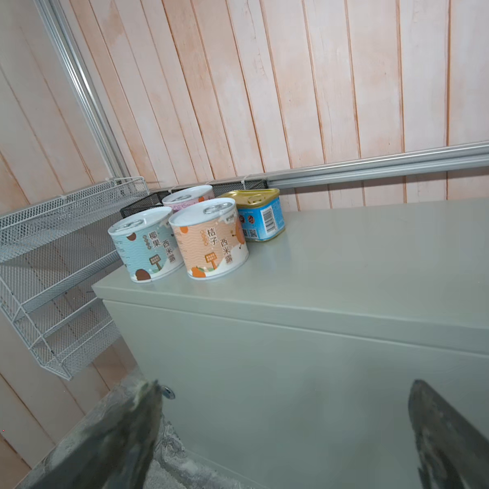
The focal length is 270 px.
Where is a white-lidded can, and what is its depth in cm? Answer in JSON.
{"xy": [146, 245], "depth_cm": 30.7}
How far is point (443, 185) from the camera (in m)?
0.466
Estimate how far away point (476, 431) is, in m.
0.068
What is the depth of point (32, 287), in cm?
58.5
